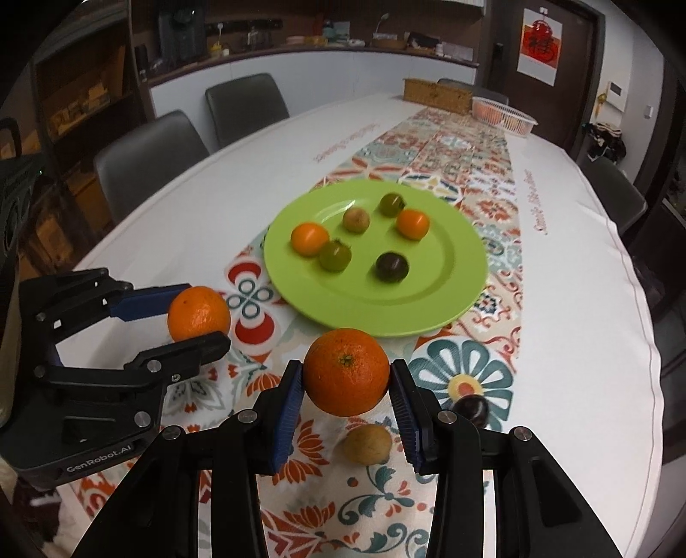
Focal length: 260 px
What distance is the tan fruit at x=368, y=443 from the camera at? Use centimetres.
13.6 cm
Which is farther from the spot the photo was taken from, the spot at x=184, y=258 or the dark fruit at x=472, y=410?
The spot at x=184, y=258
How do the plate at x=455, y=279 and the spot at x=193, y=104 compare, which is closer to the camera?
The plate at x=455, y=279
Between the spot at x=388, y=183 and the spot at x=456, y=295, which is nearer the lens?
The spot at x=456, y=295
What's the distance from my viewpoint to the spot at x=561, y=209? Use centimetres.
35.4 cm
Depth ordering question: the spot at x=252, y=429 in front of the spot at x=412, y=273 relative to the camera? Yes or no?
Yes
Now find how far the tan fruit at x=368, y=443 is from the plate at x=455, y=279. Use centimetres.
15.8 cm
